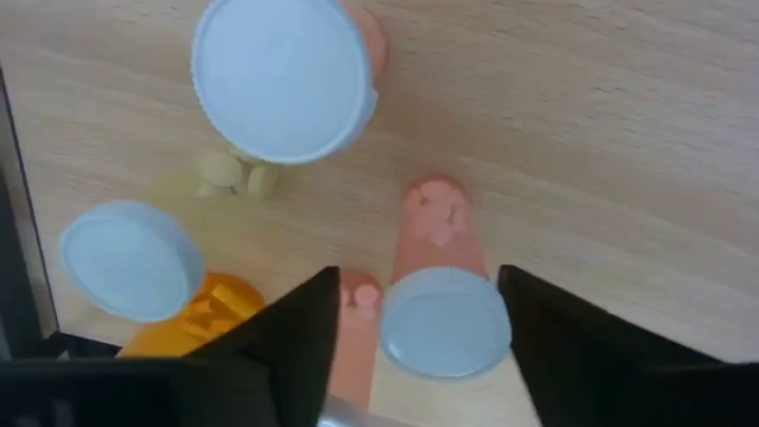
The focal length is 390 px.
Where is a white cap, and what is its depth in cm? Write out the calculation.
Pixel: (280, 55)
Edge pixels: (193, 81), (371, 81)
Size in pixels = 371 - 193 = 178 px
Real size ≈ 2.6 cm
Depth = focal length * real size / size in pixels = 390 * 2.6 / 178 = 5.7 cm
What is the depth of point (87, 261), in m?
0.076
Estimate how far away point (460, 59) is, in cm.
11.0
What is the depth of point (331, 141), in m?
0.057
